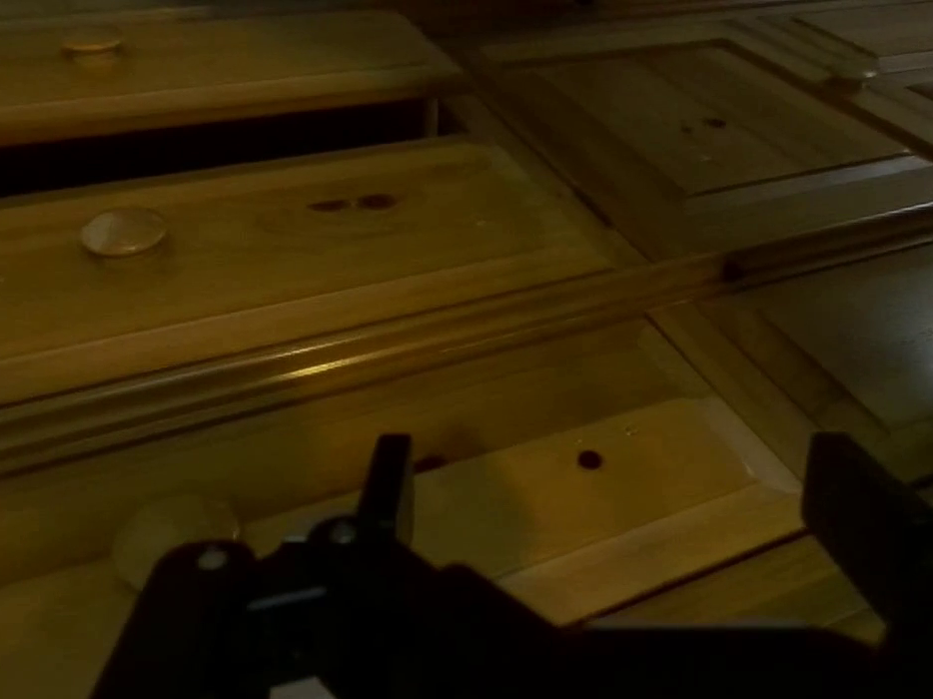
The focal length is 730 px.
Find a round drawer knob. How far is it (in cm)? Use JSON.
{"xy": [126, 231], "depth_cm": 40.9}
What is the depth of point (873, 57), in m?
0.742
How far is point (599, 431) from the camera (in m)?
0.347
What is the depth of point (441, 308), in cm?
40.3
